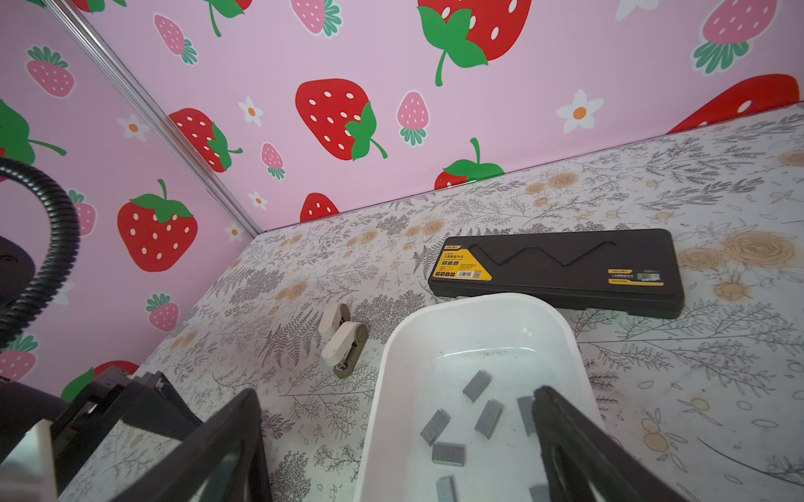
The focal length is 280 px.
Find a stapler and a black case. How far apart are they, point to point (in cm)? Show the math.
Stapler: pixel (344, 335), depth ≈ 35.9 cm
Black case: pixel (615, 270), depth ≈ 27.3 cm
Difference in the image plane ≈ 29.2 cm
Depth difference = 35.9 - 27.3 = 8.6 cm
Total distance = √(difference in the image plane² + depth difference²) = √(29.2² + 8.6²) = 30.4 cm
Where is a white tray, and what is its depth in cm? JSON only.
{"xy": [503, 333], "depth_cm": 27.7}
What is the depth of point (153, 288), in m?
0.706
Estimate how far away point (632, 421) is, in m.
0.210
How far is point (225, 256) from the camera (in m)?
0.872
